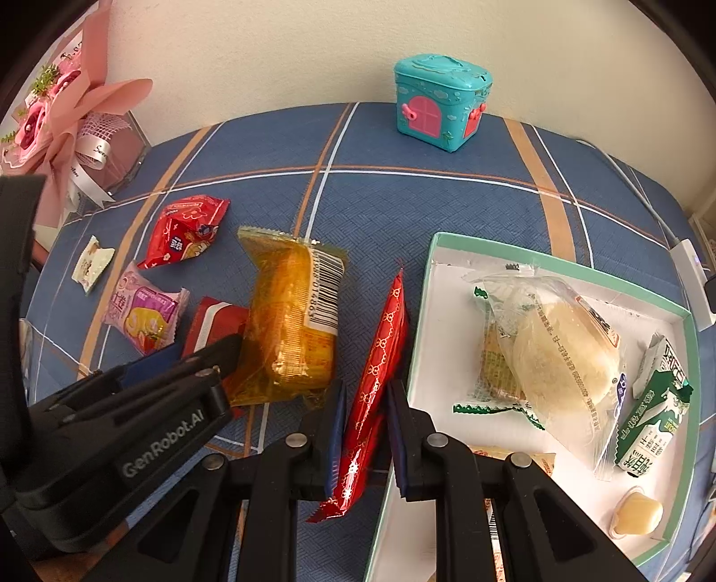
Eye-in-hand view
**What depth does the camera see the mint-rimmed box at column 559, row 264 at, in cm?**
14.7 centimetres.

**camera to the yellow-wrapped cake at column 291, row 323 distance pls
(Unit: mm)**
127 millimetres.

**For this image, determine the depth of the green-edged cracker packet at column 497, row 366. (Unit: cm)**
13.1 centimetres.

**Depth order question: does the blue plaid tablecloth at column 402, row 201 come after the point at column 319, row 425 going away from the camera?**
Yes.

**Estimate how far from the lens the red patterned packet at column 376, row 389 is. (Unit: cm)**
11.2 centimetres.

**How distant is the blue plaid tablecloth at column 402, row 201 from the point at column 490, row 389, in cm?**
14.9 centimetres.

